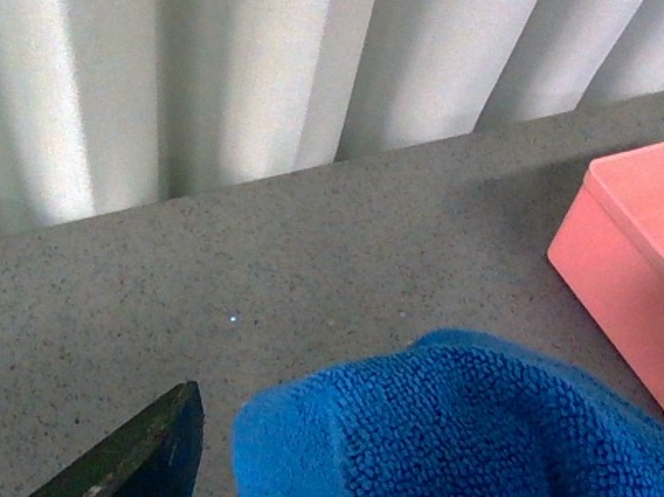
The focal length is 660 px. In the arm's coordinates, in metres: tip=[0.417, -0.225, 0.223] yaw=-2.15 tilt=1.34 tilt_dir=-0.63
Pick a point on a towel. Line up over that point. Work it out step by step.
Towel: at (455, 496)
Spot straight below the gripper: (442, 448)
Gap right in the picture ≈ 0.001 m
Gap up in the picture ≈ -0.009 m
Picture right, in the arm's axes = (cos(yaw), sin(yaw)) = (cos(-2.15), sin(-2.15)) = (-0.547, -0.837)
Picture up, in the arm's axes = (-sin(yaw), cos(yaw)) = (0.837, -0.547)
Move = gap right × picture right + gap up × picture up = 0.001 × (-0.547, -0.837) + (-0.009) × (0.837, -0.547) = (-0.008, 0.004) m
Goal = tip + move = (0.417, -0.225) + (-0.008, 0.004) = (0.409, -0.221) m
Distance to move = √((-0.008)² + 0.004²) = 0.009 m
Lined up already (within 0.02 m)? 0.009 < 0.02, so yes
